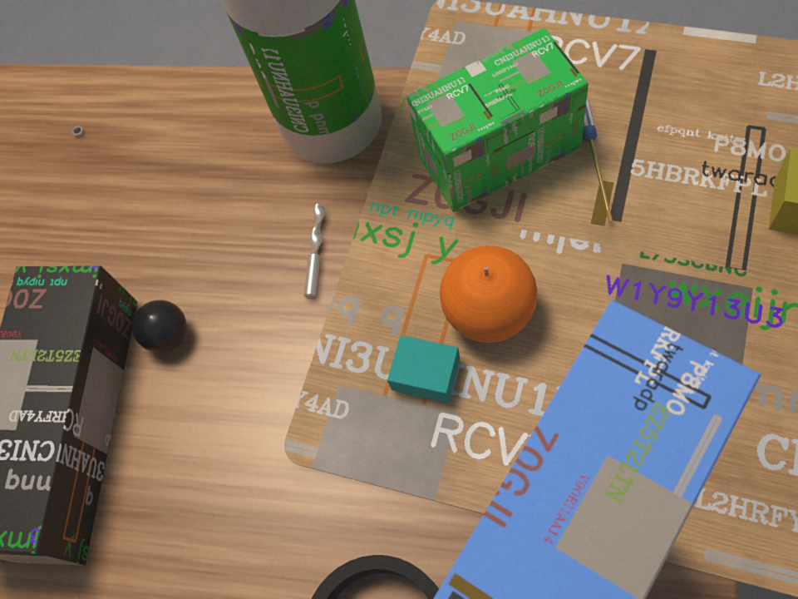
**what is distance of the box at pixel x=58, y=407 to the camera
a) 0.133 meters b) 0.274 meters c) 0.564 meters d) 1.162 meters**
c) 0.564 meters

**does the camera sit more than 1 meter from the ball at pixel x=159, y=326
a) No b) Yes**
a) No

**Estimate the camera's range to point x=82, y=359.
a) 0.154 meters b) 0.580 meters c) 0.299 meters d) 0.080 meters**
b) 0.580 meters

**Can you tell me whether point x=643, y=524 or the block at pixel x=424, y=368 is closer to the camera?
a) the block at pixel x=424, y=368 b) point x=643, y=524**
b) point x=643, y=524

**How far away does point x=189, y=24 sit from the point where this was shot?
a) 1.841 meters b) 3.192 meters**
a) 1.841 meters

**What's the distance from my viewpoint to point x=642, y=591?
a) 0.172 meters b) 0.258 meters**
b) 0.258 meters

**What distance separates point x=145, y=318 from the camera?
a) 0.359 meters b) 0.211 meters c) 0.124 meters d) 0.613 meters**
d) 0.613 meters

